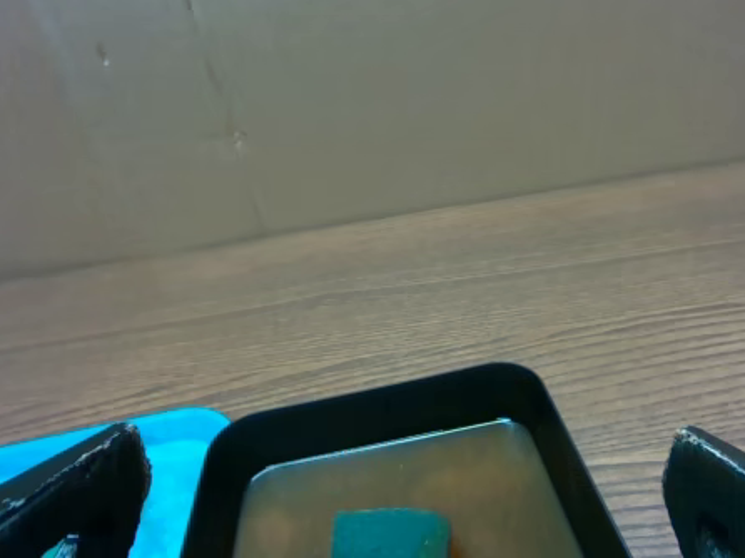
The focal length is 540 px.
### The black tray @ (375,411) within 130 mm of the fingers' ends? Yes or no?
No

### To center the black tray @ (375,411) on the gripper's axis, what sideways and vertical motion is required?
17 mm left and 145 mm down

